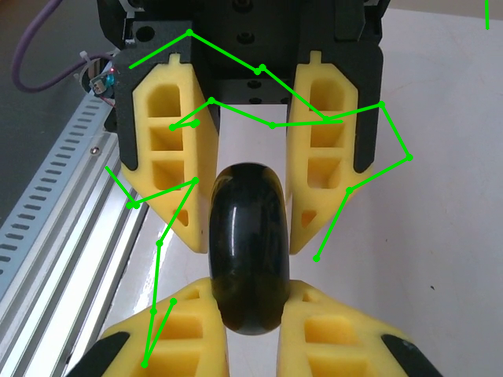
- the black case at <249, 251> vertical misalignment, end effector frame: 2.6 cm up
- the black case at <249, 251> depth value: 7.3 cm
